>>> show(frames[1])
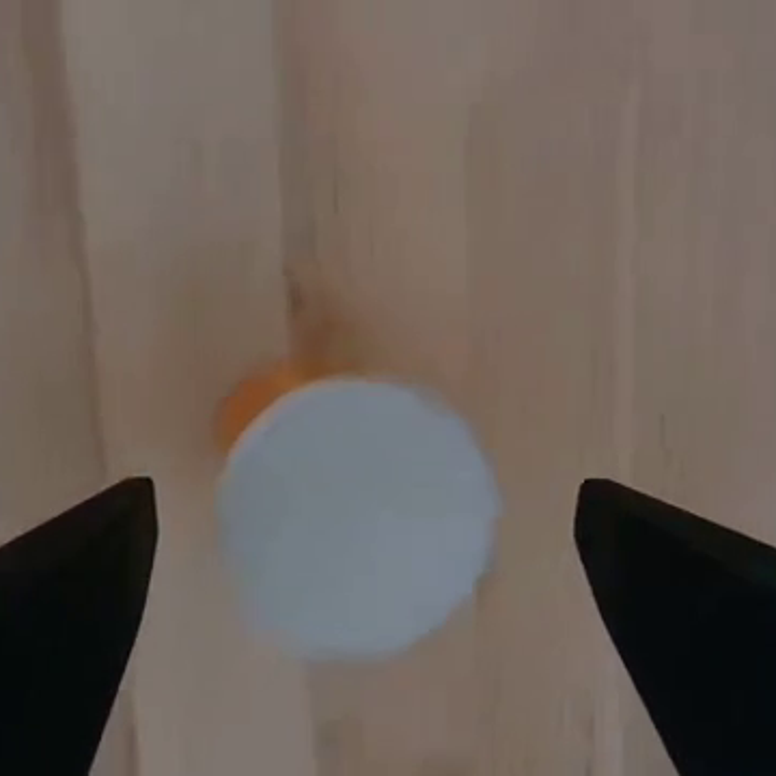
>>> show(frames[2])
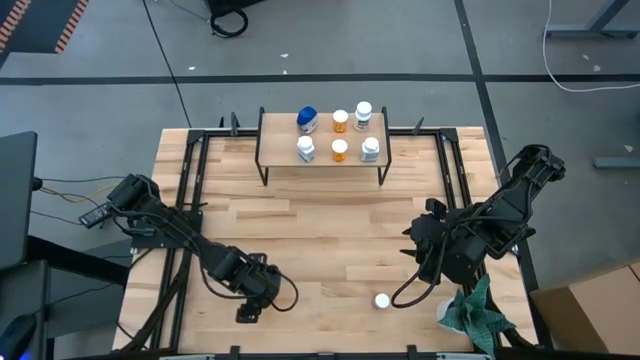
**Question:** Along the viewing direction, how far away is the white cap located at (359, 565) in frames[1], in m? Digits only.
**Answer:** 0.113

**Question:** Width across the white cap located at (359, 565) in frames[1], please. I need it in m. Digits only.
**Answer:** 0.045

